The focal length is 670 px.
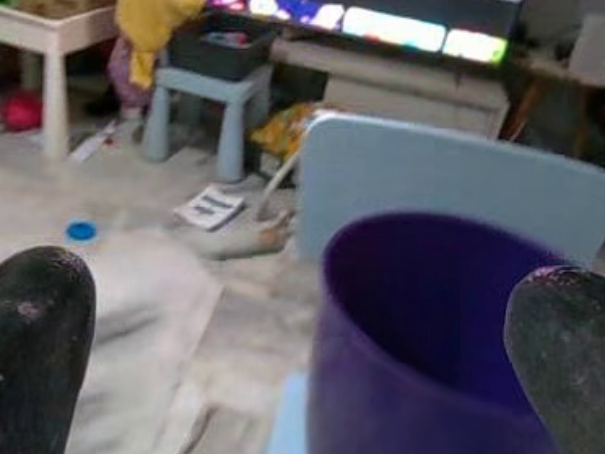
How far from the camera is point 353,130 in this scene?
79.0cm

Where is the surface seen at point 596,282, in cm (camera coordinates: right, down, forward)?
(4.3, 0.8, 9.9)

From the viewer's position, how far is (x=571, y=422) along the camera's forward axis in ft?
0.30

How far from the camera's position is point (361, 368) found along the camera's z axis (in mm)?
527

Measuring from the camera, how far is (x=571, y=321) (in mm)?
90

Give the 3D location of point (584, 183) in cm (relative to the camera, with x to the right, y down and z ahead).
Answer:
(33.1, -5.2, 79.8)

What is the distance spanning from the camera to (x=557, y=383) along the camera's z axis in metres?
0.10

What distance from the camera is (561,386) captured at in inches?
3.67

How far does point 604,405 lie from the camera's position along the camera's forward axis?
8.1 cm

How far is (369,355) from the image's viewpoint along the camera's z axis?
1.686 ft

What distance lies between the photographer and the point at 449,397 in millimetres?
474
